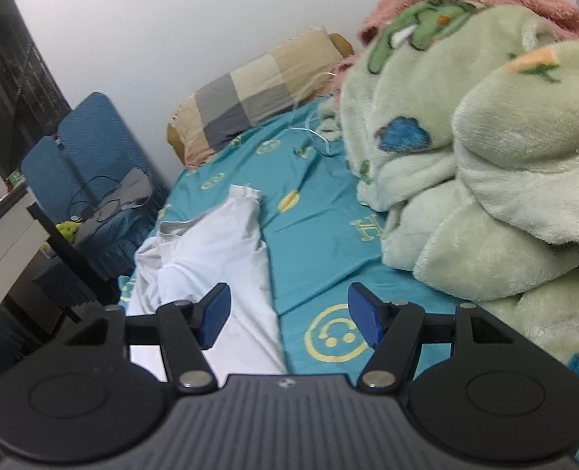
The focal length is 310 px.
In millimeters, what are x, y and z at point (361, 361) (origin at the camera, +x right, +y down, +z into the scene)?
(70, 124, 282)

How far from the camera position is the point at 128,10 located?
3.195ft

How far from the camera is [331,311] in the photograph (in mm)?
346

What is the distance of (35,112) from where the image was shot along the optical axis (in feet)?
4.107

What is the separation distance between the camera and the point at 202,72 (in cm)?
117.5

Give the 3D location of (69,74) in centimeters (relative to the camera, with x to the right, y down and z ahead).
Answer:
(-108.7, -76.8, 109.8)

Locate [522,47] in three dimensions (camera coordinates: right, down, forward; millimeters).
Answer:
(222, -172, 192)

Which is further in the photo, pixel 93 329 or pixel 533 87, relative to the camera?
pixel 533 87

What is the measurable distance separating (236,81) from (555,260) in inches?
44.03

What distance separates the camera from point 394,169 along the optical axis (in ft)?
1.020

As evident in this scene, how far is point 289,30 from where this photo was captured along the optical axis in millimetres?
1094

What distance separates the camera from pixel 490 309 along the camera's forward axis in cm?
21.2

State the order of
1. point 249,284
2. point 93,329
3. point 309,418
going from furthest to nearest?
1. point 249,284
2. point 93,329
3. point 309,418

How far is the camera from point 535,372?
50 mm

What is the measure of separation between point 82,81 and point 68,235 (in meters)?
0.746

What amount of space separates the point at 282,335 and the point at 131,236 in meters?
1.004

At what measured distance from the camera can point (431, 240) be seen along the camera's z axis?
25.8 cm

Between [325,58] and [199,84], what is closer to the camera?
[325,58]

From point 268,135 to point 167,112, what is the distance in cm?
65.8

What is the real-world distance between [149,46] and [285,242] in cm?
119.0

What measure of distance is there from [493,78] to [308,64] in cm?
96.0

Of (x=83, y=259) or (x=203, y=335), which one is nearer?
(x=203, y=335)

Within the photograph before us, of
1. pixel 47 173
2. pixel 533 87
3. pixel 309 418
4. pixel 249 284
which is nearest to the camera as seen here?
pixel 309 418
